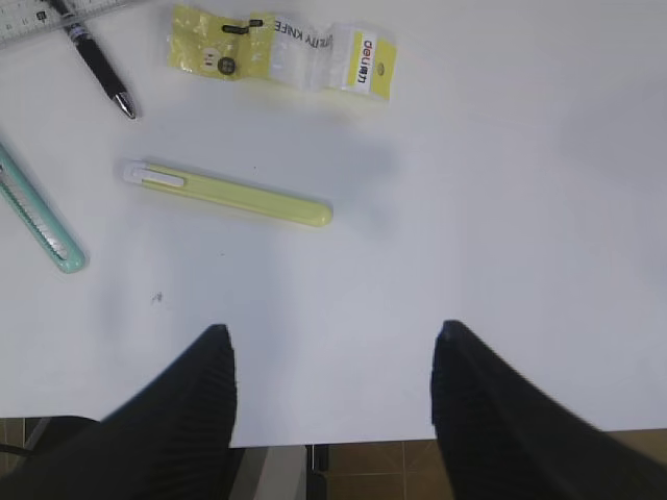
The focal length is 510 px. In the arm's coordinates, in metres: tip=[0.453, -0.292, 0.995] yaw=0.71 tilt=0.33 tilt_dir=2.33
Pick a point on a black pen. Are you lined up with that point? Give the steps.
Black pen: pixel (87, 46)
Spot straight below the gripper: (330, 237)
Gap right in the picture: about -0.148 m
Gap up in the picture: about 0.119 m
Picture right, in the arm's axes = (cos(yaw), sin(yaw)) = (cos(0.71), sin(0.71)) = (0.758, 0.652)
Picture up, in the arm's axes = (-sin(yaw), cos(yaw)) = (-0.652, 0.758)
Move = gap right * picture right + gap up * picture up = -0.148 * (0.758, 0.652) + 0.119 * (-0.652, 0.758) = (-0.190, -0.006) m
Target = tip + move = (0.453, -0.292) + (-0.190, -0.006) = (0.263, -0.298) m
Length of the move = sqrt((-0.190)^2 + (-0.006)^2) = 0.190 m
Lined up (within 0.02 m)? 0.190 >= 0.02, so no
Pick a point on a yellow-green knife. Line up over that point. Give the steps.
Yellow-green knife: pixel (278, 205)
Spot straight below the gripper: (330, 237)
Gap right in the picture: about -0.032 m
Gap up in the picture: about 0.021 m
Picture right, in the arm's axes = (cos(yaw), sin(yaw)) = (cos(0.71), sin(0.71)) = (0.758, 0.652)
Picture up, in the arm's axes = (-sin(yaw), cos(yaw)) = (-0.652, 0.758)
Move = gap right * picture right + gap up * picture up = -0.032 * (0.758, 0.652) + 0.021 * (-0.652, 0.758) = (-0.038, -0.005) m
Target = tip + move = (0.453, -0.292) + (-0.038, -0.005) = (0.415, -0.297) m
Length of the move = sqrt((-0.038)^2 + (-0.005)^2) = 0.038 m
Lined up before moving (within 0.02 m)? 0.038 >= 0.02, so no
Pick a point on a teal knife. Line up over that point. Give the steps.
Teal knife: pixel (17, 190)
Spot straight below the gripper: (330, 237)
Gap right in the picture: about -0.192 m
Gap up in the picture: about 0.032 m
Picture right, in the arm's axes = (cos(yaw), sin(yaw)) = (cos(0.71), sin(0.71)) = (0.758, 0.652)
Picture up, in the arm's axes = (-sin(yaw), cos(yaw)) = (-0.652, 0.758)
Move = gap right * picture right + gap up * picture up = -0.192 * (0.758, 0.652) + 0.032 * (-0.652, 0.758) = (-0.166, -0.101) m
Target = tip + move = (0.453, -0.292) + (-0.166, -0.101) = (0.287, -0.393) m
Length of the move = sqrt((-0.166)^2 + (-0.101)^2) = 0.194 m
Lined up before moving (within 0.02 m)? 0.194 >= 0.02, so no
